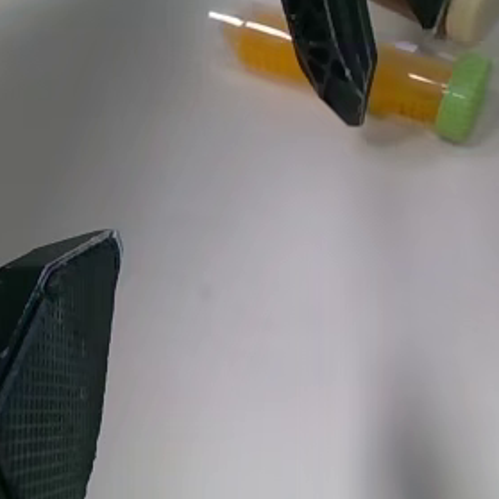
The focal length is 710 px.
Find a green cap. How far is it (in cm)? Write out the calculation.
Location: (462, 104)
Edge pixels: (448, 140), (480, 56)
Apparent size = sqrt((480 - 448)^2 + (140 - 56)^2) = 90 px
Physical size: about 3.3 cm
Distance from the camera = focal length * physical size / apparent size = 710 * 3.3 / 90 = 26.0 cm
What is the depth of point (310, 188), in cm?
25.5
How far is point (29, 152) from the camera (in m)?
0.262
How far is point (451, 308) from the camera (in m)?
0.223
